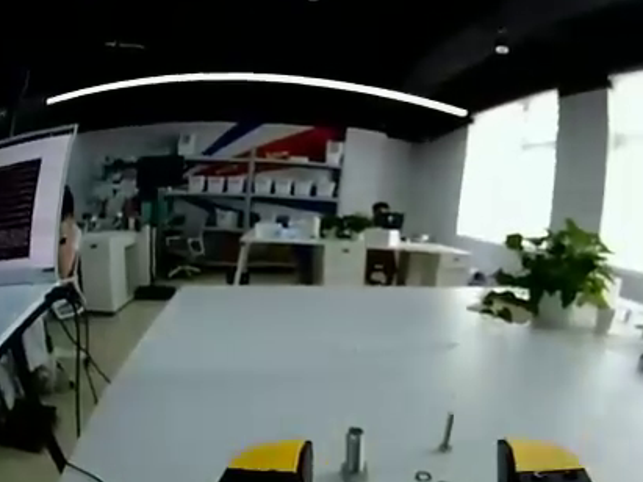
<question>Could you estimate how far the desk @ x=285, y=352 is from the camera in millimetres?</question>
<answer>652 millimeters</answer>
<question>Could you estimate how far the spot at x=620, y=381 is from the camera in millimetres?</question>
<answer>455 millimeters</answer>
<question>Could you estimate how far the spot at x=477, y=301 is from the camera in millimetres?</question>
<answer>1161 millimeters</answer>
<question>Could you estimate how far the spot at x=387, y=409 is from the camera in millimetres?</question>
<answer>450 millimeters</answer>
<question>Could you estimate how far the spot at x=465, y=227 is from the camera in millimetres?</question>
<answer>4265 millimeters</answer>
